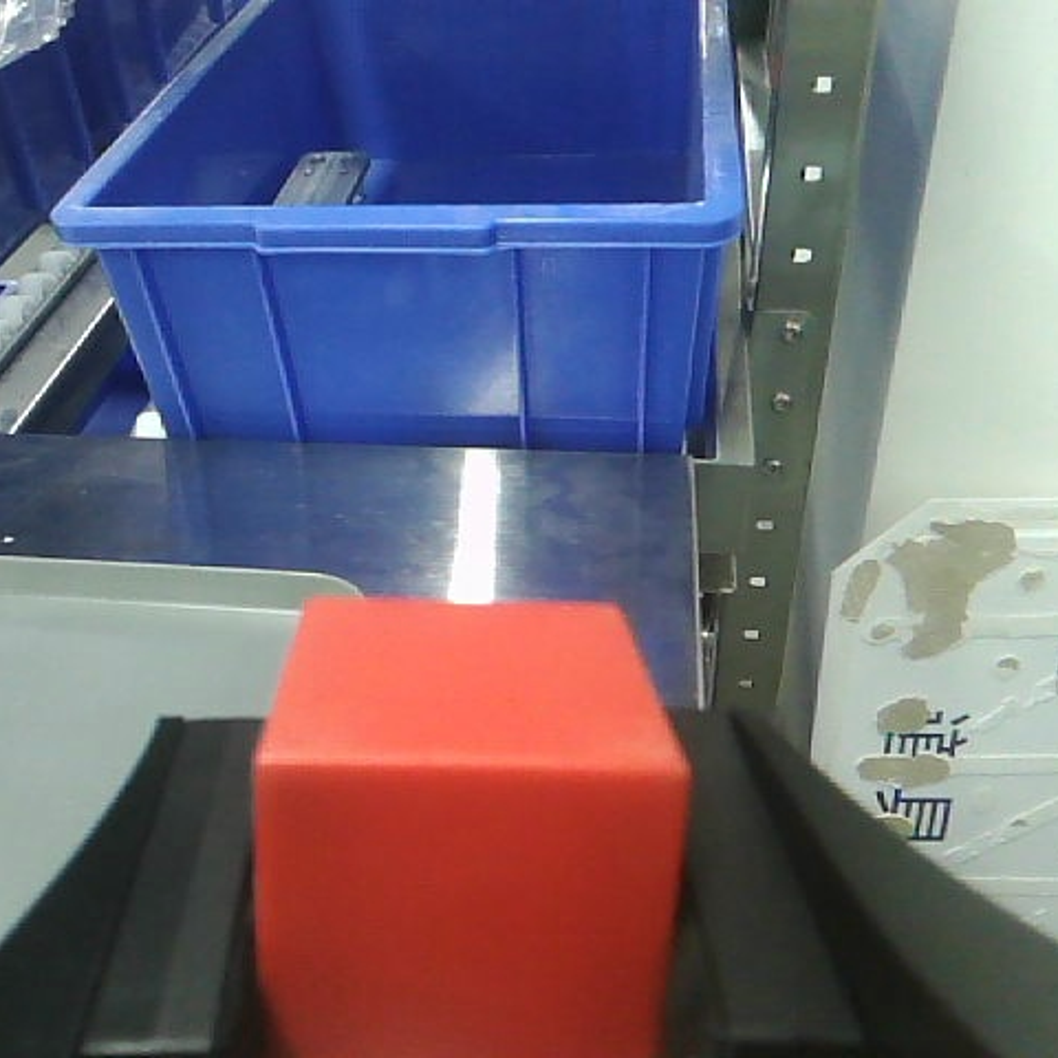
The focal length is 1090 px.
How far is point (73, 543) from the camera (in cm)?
55.5
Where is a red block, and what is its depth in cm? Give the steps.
Position in the image: (470, 792)
Opposite edges: (256, 827), (684, 827)
Size in the image = 684 - 256 = 428 px
True size: about 3.3 cm
Distance = focal length * true size / size in the image = 1090 * 3.3 / 428 = 8.4 cm
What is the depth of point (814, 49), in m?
0.60
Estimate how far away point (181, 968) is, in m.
0.08
